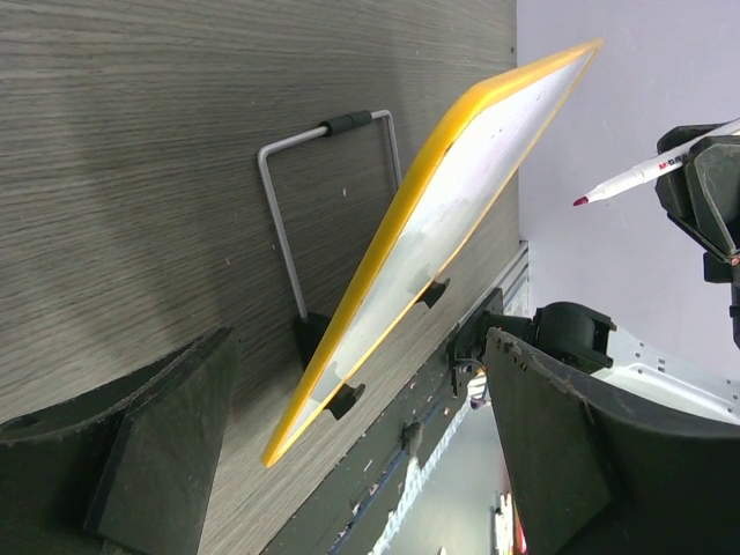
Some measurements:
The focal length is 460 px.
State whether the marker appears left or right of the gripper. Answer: right
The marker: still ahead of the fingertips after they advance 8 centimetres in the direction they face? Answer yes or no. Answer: yes
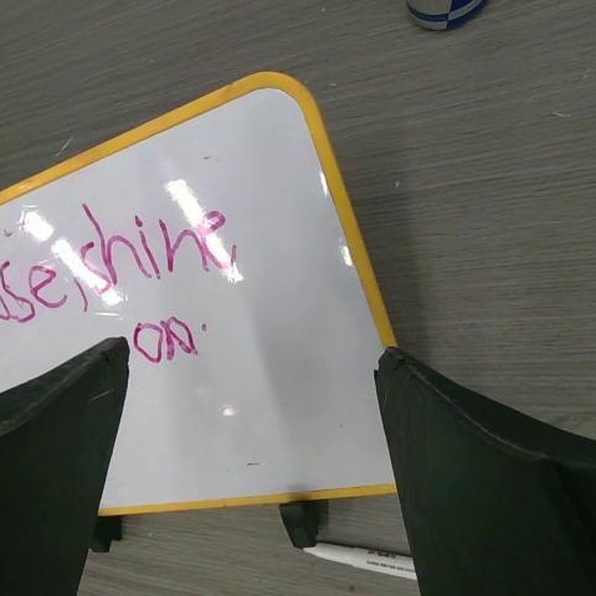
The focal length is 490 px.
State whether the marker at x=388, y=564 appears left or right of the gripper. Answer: right
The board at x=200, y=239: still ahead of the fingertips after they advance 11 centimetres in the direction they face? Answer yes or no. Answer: no
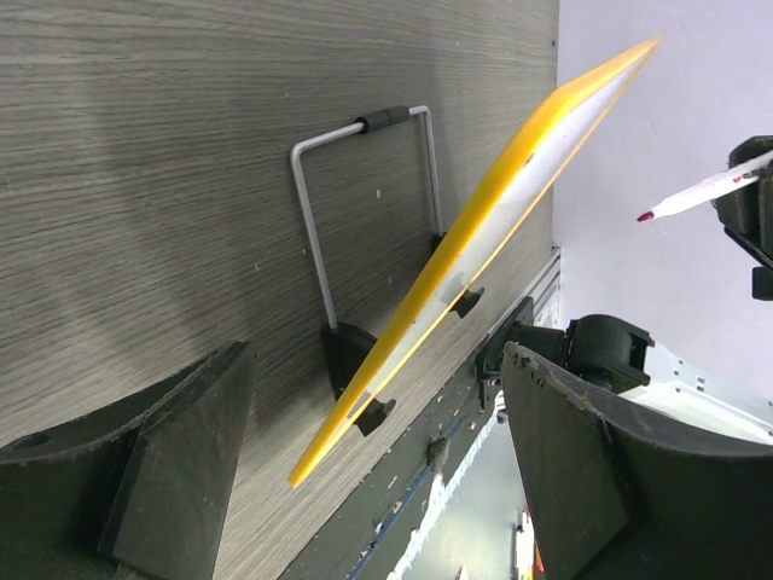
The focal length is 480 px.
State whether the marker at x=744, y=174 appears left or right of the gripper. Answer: right
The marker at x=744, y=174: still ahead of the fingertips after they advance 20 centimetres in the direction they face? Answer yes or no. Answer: no
